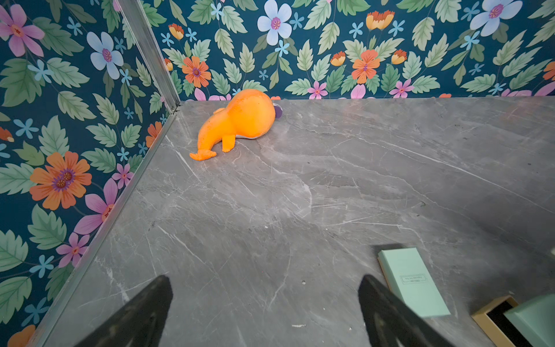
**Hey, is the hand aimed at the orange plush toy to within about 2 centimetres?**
nope

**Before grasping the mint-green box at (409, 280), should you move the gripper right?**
yep

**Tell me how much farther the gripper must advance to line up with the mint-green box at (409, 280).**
11.3 centimetres

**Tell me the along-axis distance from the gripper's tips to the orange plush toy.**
38.3 centimetres

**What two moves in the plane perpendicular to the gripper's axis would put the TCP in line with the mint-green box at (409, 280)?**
right by 19.1 centimetres, then down by 15.1 centimetres

